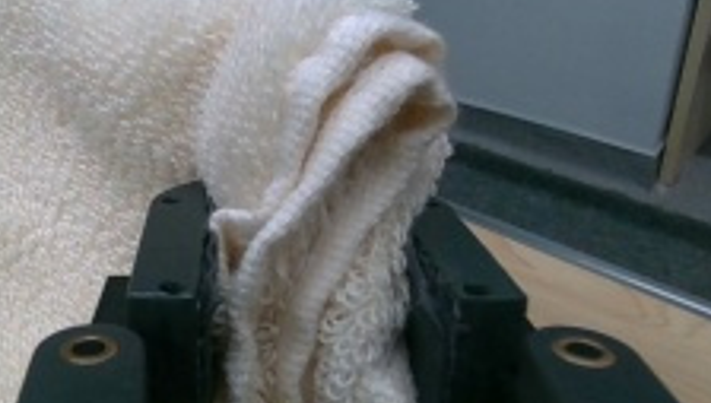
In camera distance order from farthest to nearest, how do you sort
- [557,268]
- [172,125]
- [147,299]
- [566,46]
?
1. [566,46]
2. [557,268]
3. [172,125]
4. [147,299]

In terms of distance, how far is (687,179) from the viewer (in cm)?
149.5

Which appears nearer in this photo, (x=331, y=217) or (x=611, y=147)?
(x=331, y=217)

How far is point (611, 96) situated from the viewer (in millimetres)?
1437

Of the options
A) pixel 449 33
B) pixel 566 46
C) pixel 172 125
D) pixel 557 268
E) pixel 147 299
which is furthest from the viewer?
pixel 449 33

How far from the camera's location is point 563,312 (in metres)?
0.45

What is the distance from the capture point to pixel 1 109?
124 millimetres

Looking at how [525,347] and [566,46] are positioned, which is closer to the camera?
[525,347]

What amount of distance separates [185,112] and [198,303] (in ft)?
0.14

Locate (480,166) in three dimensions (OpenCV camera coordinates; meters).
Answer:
(0.270, -0.078, 1.602)

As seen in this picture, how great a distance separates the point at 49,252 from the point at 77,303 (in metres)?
0.01

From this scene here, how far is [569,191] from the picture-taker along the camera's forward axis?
4.937 feet

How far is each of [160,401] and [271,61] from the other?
0.04 meters

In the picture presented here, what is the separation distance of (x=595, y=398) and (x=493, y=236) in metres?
0.45

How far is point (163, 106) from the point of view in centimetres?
10.9

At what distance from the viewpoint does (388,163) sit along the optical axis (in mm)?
90

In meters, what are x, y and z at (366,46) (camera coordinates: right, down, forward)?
(0.001, -0.020, 0.089)

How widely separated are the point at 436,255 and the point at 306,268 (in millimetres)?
16

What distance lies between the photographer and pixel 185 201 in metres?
0.10

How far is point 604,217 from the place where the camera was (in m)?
1.44

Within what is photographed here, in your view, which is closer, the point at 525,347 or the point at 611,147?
the point at 525,347

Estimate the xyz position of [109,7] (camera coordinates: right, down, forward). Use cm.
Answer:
(-4.2, -3.3, 11.2)
